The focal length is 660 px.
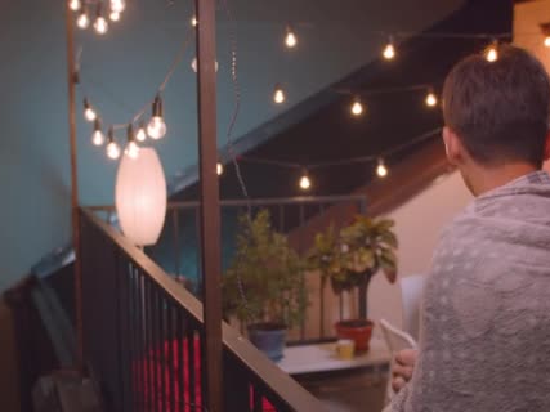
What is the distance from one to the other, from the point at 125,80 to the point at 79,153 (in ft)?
2.18

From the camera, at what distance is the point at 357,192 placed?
5.16 metres

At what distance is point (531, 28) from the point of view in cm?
495

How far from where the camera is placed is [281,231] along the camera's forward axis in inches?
181

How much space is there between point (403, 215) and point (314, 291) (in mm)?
914

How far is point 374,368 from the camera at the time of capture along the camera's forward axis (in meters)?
4.38

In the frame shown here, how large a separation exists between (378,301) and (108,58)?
274 centimetres

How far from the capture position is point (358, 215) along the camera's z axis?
14.5 feet

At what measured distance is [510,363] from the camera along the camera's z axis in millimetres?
888

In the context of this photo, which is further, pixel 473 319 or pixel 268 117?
pixel 268 117

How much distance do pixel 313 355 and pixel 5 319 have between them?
2362 mm

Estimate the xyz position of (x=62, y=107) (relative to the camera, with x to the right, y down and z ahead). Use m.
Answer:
(-1.60, -0.74, 4.95)

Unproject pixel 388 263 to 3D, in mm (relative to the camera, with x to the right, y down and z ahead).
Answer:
(716, 362, 4184)

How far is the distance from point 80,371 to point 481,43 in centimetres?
454

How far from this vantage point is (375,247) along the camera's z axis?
4.18 metres

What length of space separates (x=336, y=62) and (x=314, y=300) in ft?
6.99

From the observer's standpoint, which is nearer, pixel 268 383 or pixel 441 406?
pixel 441 406

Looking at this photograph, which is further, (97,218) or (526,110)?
(97,218)

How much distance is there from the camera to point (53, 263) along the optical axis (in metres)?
4.95

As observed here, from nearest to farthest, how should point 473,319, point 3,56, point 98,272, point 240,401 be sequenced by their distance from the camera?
1. point 473,319
2. point 240,401
3. point 98,272
4. point 3,56

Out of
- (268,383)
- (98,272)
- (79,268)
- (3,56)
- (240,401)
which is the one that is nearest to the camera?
(268,383)

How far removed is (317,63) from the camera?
5.63 m

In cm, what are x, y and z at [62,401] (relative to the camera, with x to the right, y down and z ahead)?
(-99, 91, 308)
